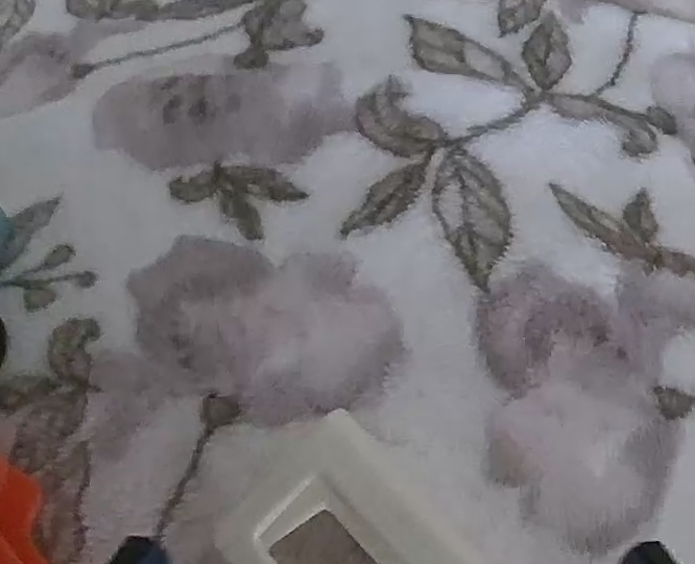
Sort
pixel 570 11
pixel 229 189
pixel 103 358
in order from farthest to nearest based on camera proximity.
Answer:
pixel 570 11 → pixel 229 189 → pixel 103 358

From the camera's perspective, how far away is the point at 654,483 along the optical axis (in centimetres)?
12.2

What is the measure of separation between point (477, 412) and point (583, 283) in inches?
1.68

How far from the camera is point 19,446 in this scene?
134 mm

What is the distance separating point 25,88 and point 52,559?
0.158 meters

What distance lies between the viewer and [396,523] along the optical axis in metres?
0.096

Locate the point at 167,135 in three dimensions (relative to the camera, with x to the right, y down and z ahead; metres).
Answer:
(-0.052, -0.043, 0.177)

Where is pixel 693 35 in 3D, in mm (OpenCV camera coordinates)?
(123, -94, 198)

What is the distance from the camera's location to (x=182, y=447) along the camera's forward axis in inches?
5.22

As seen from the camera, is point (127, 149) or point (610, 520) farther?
point (127, 149)

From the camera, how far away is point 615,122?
0.173 m

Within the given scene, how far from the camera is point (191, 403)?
138mm

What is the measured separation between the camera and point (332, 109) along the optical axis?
6.98 inches

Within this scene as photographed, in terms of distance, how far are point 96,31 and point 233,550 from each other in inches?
7.52

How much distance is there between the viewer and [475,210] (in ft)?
0.522

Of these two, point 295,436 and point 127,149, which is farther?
point 127,149

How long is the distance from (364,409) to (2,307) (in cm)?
10.0

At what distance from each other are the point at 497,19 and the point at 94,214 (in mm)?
141

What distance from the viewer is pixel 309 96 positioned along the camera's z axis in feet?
0.587

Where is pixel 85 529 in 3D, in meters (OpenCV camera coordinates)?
(-0.058, 0.052, 0.124)

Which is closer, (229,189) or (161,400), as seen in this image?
(161,400)

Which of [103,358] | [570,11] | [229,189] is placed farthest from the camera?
[570,11]
